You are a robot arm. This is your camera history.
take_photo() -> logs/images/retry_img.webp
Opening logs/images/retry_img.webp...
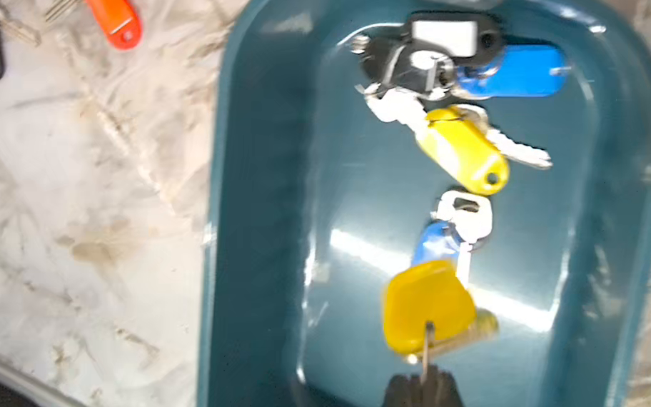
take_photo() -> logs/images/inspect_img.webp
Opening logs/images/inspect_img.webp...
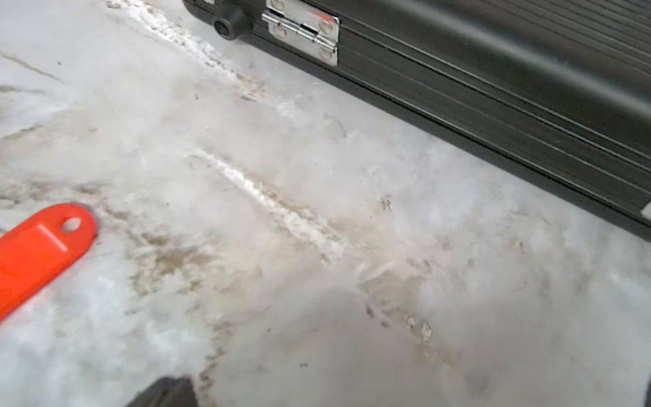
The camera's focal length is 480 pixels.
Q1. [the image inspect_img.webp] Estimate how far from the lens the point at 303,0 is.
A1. approx. 17.8 cm

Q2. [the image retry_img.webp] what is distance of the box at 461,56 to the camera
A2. approx. 20.0 cm

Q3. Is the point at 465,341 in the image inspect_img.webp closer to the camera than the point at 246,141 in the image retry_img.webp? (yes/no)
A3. yes

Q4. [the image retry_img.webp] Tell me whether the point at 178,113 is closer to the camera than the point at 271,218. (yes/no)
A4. no

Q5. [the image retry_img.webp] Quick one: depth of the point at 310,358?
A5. approx. 28.7 cm

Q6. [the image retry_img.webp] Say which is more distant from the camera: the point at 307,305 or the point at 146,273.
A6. the point at 146,273

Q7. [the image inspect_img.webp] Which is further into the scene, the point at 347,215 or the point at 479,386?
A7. the point at 347,215

